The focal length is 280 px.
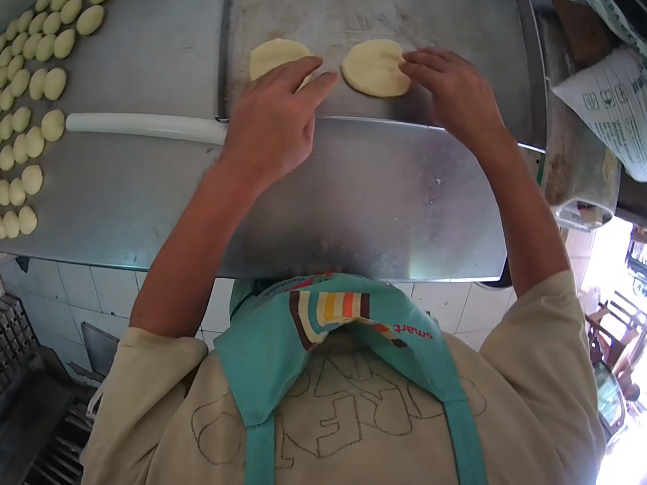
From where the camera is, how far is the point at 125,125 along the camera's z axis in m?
0.30

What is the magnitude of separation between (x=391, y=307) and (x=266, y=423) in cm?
18.8

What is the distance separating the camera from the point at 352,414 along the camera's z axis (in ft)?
0.61

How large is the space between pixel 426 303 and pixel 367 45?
1.55 metres

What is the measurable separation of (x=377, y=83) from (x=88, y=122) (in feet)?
1.47

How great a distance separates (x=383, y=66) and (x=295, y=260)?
0.31 metres

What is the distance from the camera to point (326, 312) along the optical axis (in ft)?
1.01

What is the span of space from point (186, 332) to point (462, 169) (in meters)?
0.43

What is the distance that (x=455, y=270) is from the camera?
432 mm

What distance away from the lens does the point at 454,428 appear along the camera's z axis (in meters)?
0.16

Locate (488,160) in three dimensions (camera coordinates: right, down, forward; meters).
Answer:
(0.183, -0.089, 0.256)

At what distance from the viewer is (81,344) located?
1554 mm

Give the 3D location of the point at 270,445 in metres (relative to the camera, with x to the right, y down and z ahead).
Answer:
(-0.035, 0.142, 0.152)

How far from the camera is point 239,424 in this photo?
16.7 centimetres

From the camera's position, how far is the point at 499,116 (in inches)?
9.71

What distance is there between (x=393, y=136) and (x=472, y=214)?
18.0cm

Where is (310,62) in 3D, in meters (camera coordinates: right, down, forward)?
(-0.012, -0.190, 0.248)

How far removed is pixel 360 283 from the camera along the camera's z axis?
317mm
